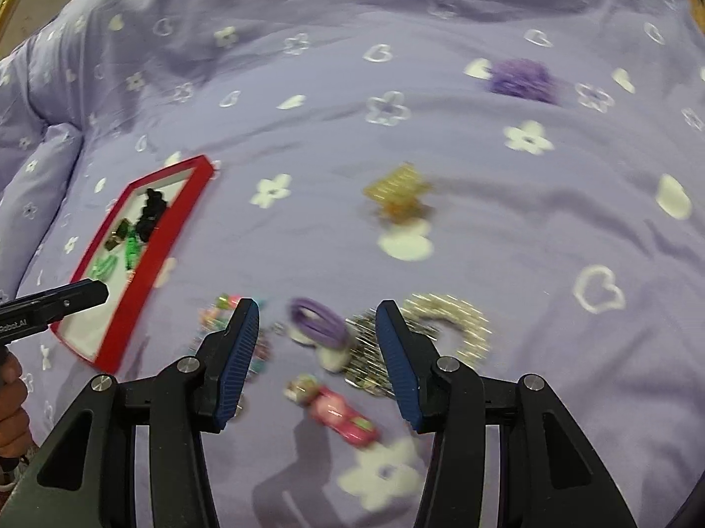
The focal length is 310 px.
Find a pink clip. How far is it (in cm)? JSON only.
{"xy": [339, 415], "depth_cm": 13.7}
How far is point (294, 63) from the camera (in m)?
0.434
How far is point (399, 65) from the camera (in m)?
0.347
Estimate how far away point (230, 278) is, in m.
0.252
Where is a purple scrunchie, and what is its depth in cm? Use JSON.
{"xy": [523, 78], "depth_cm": 21.9}
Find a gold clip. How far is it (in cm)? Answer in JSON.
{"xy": [400, 189], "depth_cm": 20.5}
